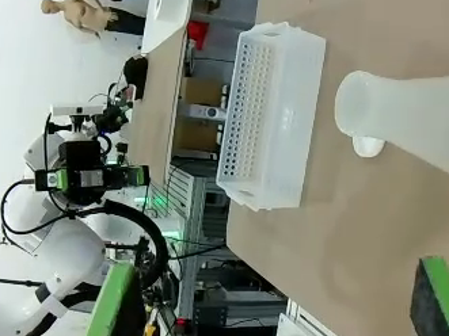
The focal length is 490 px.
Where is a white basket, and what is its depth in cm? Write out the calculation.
Position in the image: (284, 57)
Endpoints: (255, 209), (285, 23)
Size in the image = √((285 - 255)² + (209 - 23)²) = 188 px
Actual size ≈ 27.9 cm
Distance from the camera = focal length × actual size / size in the image = 490 × 27.9 / 188 = 72.7 cm
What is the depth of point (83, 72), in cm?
455.4
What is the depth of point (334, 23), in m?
0.726
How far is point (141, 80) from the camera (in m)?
2.514
